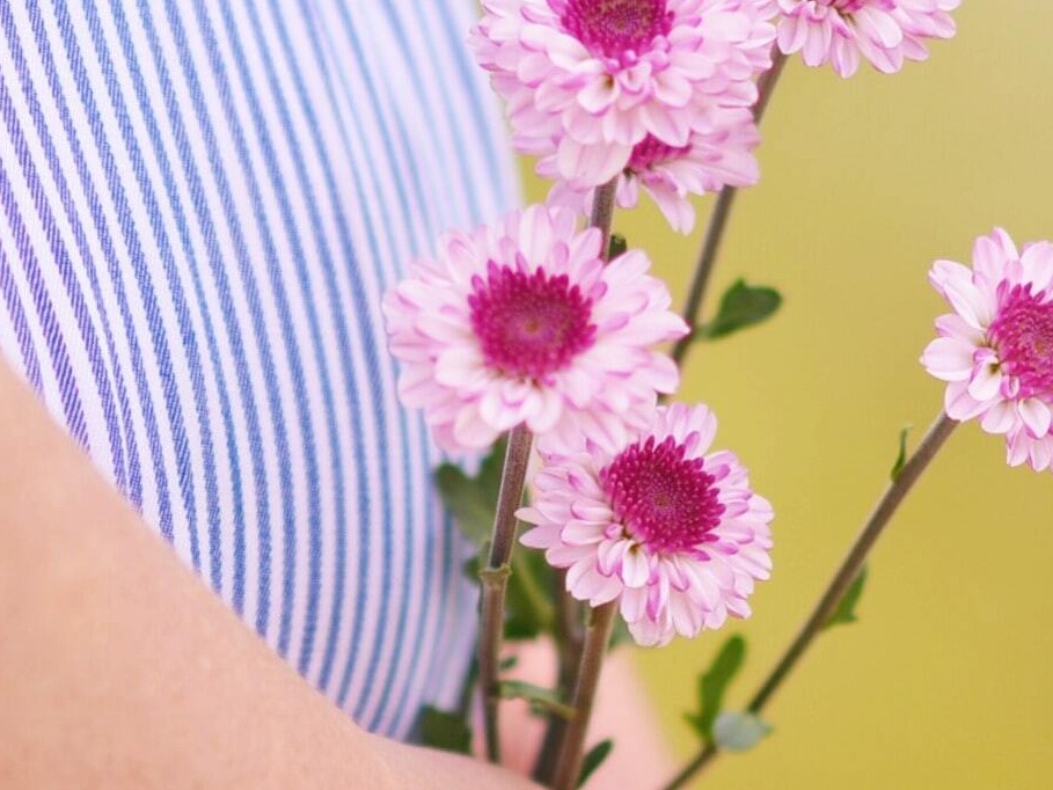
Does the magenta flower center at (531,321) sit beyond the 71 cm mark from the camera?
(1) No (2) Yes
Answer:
(1) No
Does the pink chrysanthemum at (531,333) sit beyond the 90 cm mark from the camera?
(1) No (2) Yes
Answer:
(1) No
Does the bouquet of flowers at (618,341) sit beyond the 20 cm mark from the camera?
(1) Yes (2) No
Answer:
(1) Yes
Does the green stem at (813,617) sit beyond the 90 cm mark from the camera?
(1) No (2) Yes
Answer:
(1) No
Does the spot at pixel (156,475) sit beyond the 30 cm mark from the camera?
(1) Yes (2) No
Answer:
(1) Yes
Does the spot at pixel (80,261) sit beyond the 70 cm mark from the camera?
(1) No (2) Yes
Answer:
(1) No
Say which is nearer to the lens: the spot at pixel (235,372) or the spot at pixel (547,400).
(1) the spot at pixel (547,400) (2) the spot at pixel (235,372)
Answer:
(1) the spot at pixel (547,400)
